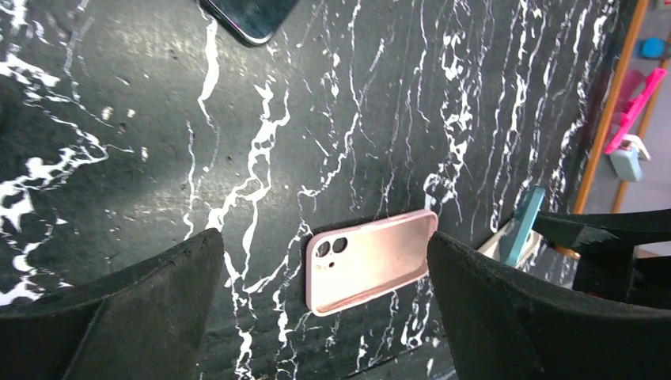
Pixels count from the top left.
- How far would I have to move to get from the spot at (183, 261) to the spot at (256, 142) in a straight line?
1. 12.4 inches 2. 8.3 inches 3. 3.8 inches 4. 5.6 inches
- 4
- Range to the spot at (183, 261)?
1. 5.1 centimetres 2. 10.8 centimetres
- 2
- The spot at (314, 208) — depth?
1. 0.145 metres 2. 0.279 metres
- 2
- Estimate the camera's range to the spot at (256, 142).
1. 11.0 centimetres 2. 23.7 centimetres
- 2
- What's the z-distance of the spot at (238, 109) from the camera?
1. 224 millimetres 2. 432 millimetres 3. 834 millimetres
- 1
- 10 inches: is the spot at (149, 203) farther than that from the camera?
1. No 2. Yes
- 1
